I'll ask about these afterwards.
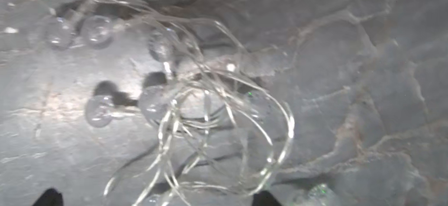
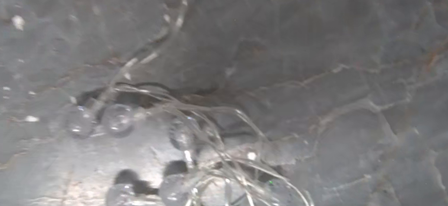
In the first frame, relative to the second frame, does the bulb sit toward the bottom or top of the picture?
top

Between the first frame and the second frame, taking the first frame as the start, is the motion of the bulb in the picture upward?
no

